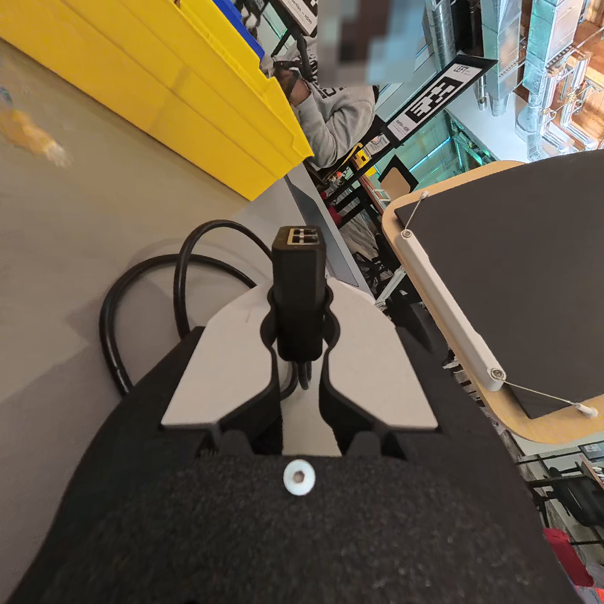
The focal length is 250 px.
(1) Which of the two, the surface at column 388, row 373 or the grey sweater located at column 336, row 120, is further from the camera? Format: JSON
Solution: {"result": "grey sweater located at column 336, row 120"}
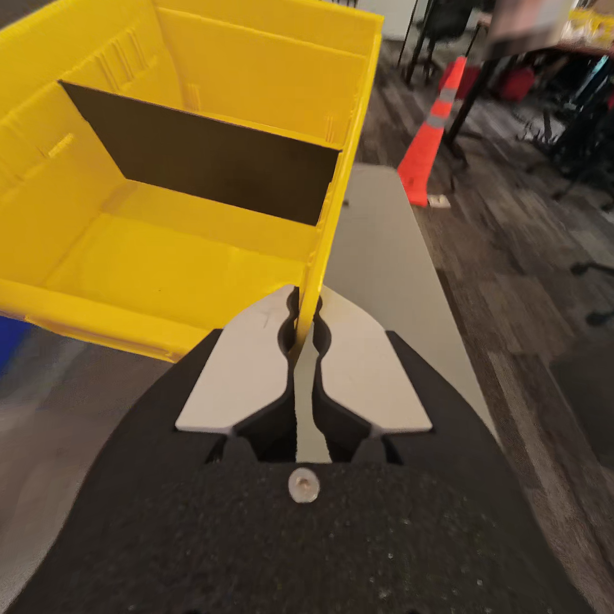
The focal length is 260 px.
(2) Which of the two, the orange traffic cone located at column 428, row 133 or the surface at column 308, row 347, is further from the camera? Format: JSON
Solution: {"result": "orange traffic cone located at column 428, row 133"}
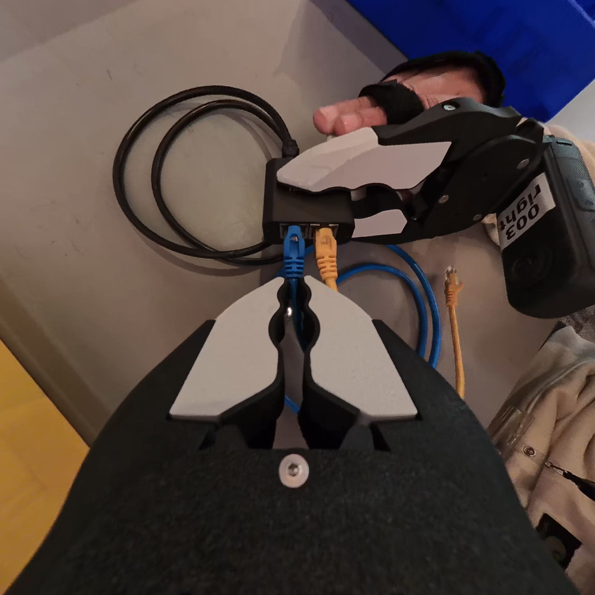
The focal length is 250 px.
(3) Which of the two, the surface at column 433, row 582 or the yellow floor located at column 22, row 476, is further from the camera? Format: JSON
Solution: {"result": "yellow floor located at column 22, row 476"}
